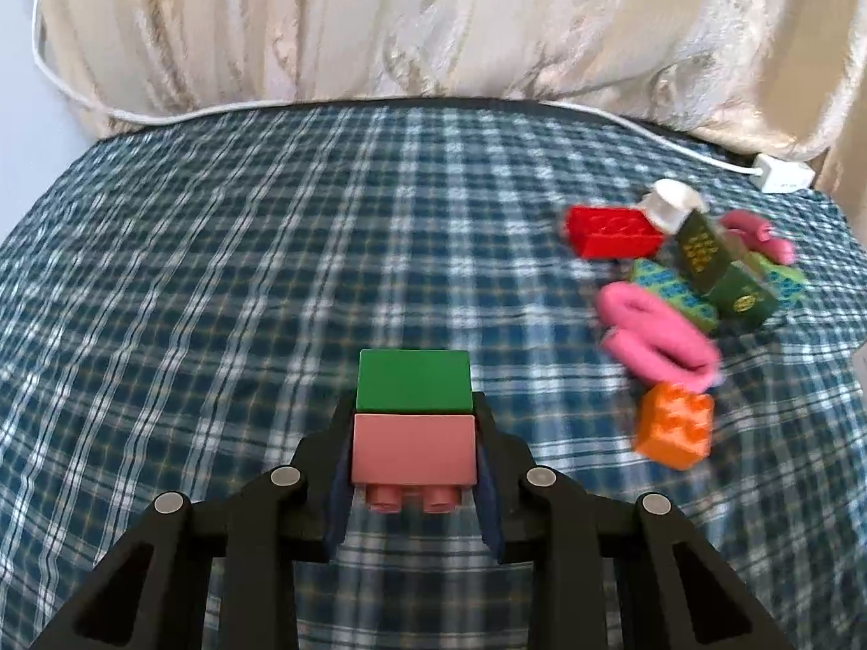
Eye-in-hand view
Prompt: If a laser pointer held at the orange block located at (x=676, y=418) put its dot on the green block located at (x=396, y=380), in which direction across the image was it shining, left or right?
Response: left

Prompt: Suppose the robot picks up the orange block located at (x=676, y=418), then the green block located at (x=396, y=380). Which way does its hand move between the picks, left or right?
Response: left

